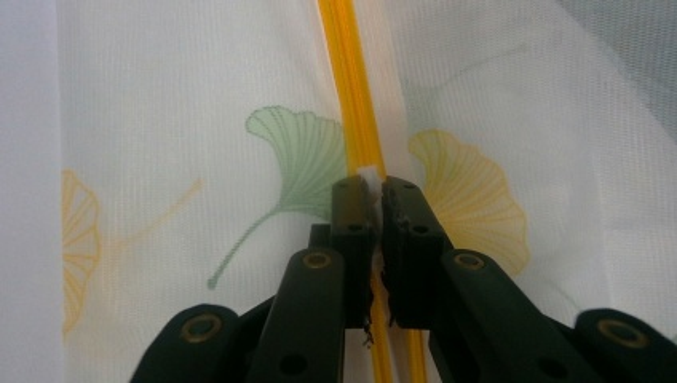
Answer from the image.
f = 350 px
> how far away is the zipper @ <347, 72> from the camera in this shot
Answer in mm.
About 117 mm.
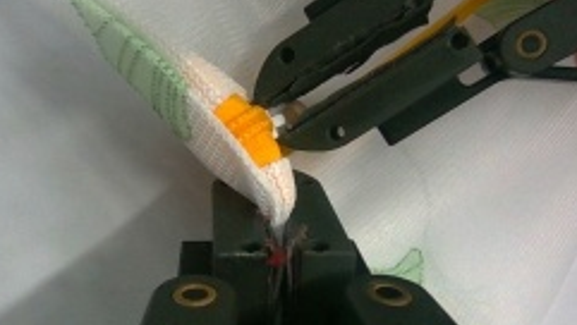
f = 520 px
> how far away is the spot at pixel <8, 276> from the camera in this shot
Answer in mm.
About 92 mm.
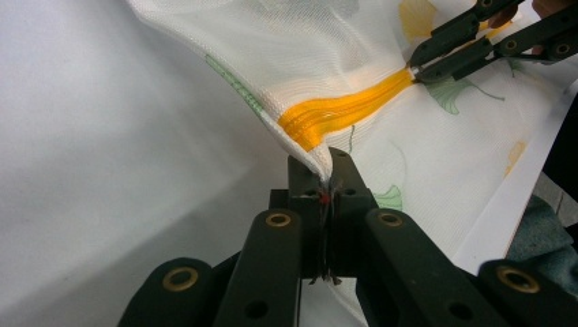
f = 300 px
> how far away is the orange strip @ <341, 108> from the camera in this shot
Answer in mm.
About 161 mm.
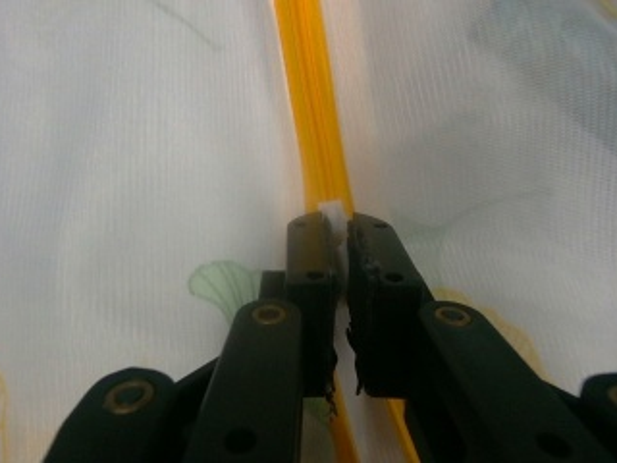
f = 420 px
> how far away is the orange zipper @ <311, 116> from the camera in this shot
Answer in mm.
About 103 mm.
